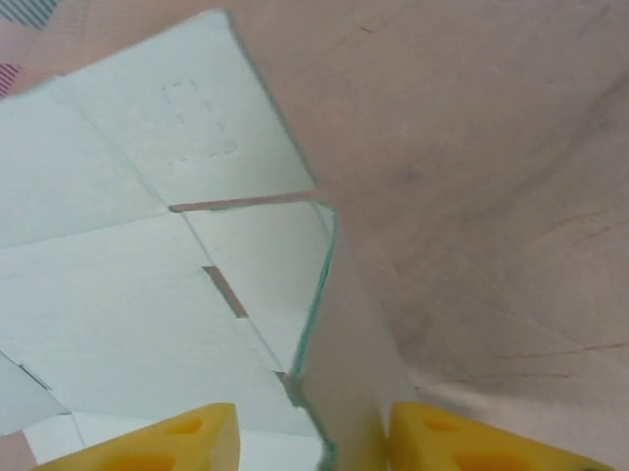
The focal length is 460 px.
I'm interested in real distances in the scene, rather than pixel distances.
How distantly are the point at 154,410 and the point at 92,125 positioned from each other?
0.132 metres

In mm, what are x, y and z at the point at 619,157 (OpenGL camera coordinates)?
(81, 21, -124)

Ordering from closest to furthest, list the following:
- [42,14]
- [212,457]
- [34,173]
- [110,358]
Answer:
1. [212,457]
2. [34,173]
3. [110,358]
4. [42,14]

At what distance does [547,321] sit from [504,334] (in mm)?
14

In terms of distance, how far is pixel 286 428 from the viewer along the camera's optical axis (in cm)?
16.6

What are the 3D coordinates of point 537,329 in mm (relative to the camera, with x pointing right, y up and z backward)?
(68, -29, -139)

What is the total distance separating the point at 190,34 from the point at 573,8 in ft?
0.348

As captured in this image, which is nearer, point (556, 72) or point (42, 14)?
point (556, 72)

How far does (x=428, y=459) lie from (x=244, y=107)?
0.270ft

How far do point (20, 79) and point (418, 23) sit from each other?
0.524 metres

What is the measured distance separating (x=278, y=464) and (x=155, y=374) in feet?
0.197

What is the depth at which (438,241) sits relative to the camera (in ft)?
0.530

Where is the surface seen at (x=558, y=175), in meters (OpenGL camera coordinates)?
(0.071, 0.017, -0.135)

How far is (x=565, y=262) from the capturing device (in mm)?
133

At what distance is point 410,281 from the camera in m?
0.170

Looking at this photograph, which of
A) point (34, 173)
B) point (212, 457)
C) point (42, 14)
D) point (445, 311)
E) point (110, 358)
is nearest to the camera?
point (212, 457)

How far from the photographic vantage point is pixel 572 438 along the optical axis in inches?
5.21

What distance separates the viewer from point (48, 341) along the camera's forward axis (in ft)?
0.614

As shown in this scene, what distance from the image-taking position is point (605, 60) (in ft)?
0.414

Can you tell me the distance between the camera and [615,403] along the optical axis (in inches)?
4.92

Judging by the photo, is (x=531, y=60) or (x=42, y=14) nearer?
(x=531, y=60)

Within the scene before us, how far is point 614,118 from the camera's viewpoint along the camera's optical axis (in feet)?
0.410

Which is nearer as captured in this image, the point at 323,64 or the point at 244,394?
the point at 244,394
